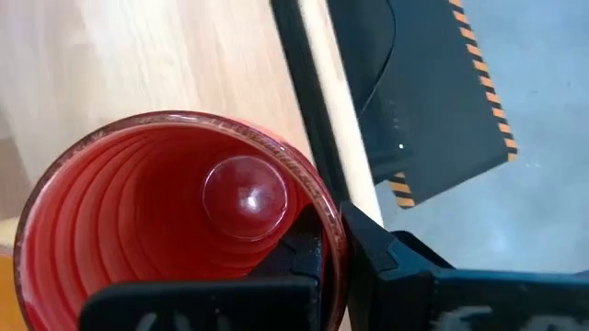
[request] Guess how far pixel (403, 91) is from the lens.
[reply] It's about 106 cm away.
[request] Need the closer of pixel (449, 104) and pixel (175, 119) to the camera.
[reply] Pixel (175, 119), by the look of it.
[request] Which has the lower depth value, pixel (458, 39) or pixel (313, 226)?
[reply] Pixel (313, 226) is nearer.
